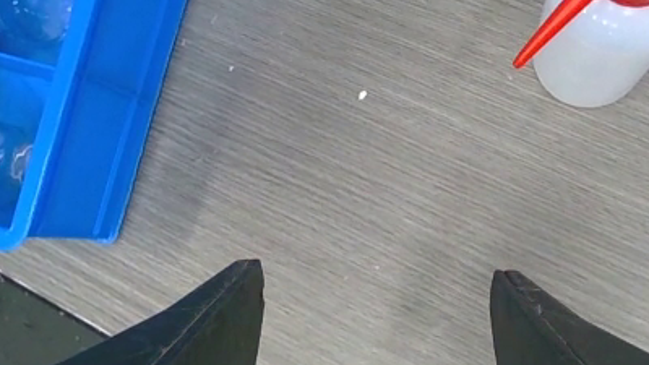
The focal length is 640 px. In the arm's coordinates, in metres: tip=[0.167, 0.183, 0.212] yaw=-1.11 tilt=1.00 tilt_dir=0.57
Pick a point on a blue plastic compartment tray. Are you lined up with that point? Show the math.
Blue plastic compartment tray: at (85, 98)
Going straight down, the gripper lands at: (442, 281)
Offset right in the image ≈ -0.170 m
Offset up in the image ≈ 0.088 m
Image right, in the arm's axes = (cos(yaw), sin(yaw)) = (cos(-1.11), sin(-1.11)) = (0.445, -0.896)
Image up, in the arm's axes = (-sin(yaw), cos(yaw)) = (0.896, 0.445)
Move = offset right × image right + offset up × image up = -0.170 × (0.445, -0.896) + 0.088 × (0.896, 0.445) = (0.003, 0.191) m
New position = tip + move = (0.167, 0.183) + (0.003, 0.191) = (0.170, 0.374) m
Length of the move = √(0.003² + 0.191²) = 0.191 m
Lined up (within 0.02 m)? 0.191 ≥ 0.02, so no
